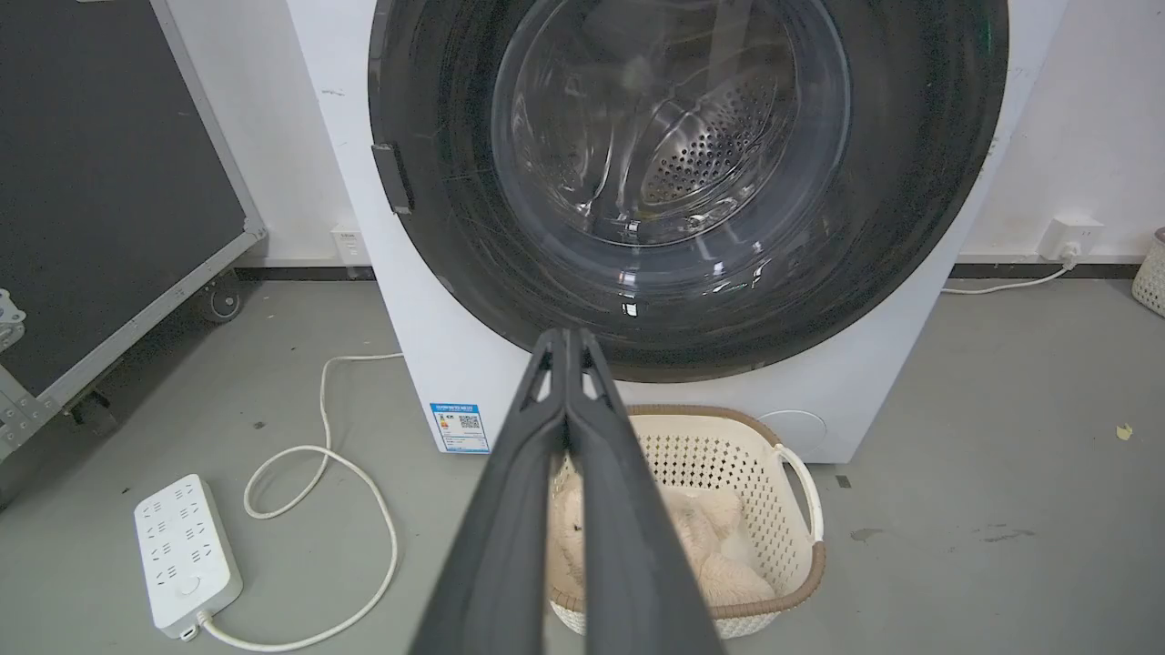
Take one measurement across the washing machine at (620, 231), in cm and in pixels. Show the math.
Physical span ≈ 60.2 cm
Endpoints: (361, 231), (967, 231)
Apparent span = 967 - 361 = 606 px
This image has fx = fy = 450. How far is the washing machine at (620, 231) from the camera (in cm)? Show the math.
Distance = focal length × physical span / apparent span = 450 × 60.2 / 606 = 44.7 cm
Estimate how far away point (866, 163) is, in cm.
36.0
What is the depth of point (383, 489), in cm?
67.9
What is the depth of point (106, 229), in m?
0.755
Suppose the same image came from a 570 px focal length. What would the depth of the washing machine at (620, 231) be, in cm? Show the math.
Distance = focal length × physical span / apparent span = 570 × 60.2 / 606 = 56.6 cm
